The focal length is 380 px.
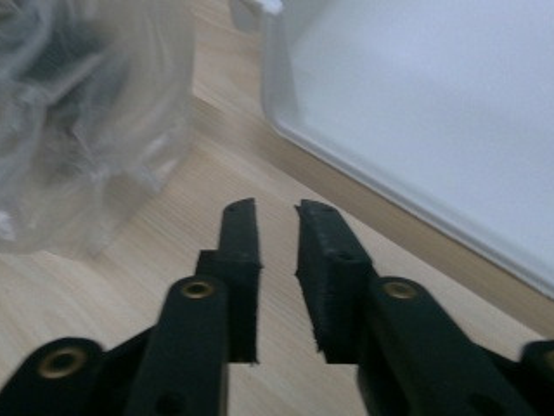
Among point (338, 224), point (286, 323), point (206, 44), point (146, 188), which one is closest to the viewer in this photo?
point (338, 224)

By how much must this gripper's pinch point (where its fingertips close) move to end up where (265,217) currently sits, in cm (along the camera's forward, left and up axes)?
(9.3, 0.6, 0.1)

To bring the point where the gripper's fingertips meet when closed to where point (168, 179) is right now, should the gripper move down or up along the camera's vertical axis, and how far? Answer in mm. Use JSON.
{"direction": "up", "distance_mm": 23}

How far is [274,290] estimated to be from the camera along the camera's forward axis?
19.3cm

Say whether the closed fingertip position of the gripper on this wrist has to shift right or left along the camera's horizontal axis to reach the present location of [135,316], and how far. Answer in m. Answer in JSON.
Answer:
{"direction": "left", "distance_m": 0.073}

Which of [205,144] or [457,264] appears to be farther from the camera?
[205,144]

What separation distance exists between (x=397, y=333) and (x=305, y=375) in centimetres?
13.0

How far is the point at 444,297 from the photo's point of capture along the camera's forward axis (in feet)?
0.620

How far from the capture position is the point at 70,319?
191 mm

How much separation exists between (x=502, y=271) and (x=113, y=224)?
0.204m

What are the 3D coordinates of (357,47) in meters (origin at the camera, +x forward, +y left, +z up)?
(0.243, -0.051, 0.102)

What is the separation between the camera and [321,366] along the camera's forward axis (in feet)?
0.591

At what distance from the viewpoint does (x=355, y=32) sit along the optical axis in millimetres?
247

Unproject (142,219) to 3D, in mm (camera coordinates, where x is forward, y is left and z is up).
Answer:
(209, 76, -6)

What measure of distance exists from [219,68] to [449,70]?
0.464ft

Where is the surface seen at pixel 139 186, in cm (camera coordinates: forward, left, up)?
(20.8, 7.8, 1.2)

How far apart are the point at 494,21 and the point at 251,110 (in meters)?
0.161

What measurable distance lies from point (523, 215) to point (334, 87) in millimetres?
123

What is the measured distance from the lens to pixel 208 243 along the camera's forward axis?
20.2 cm

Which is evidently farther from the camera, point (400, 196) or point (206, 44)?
point (206, 44)

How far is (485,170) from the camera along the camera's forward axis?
21.2 centimetres

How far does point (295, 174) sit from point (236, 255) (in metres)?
0.139

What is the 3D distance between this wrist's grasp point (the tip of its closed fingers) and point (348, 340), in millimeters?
41

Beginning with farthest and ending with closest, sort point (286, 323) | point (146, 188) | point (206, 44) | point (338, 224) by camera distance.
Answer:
point (206, 44) → point (146, 188) → point (286, 323) → point (338, 224)

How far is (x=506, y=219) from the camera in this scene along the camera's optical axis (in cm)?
20.2

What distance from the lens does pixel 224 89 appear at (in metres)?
0.236
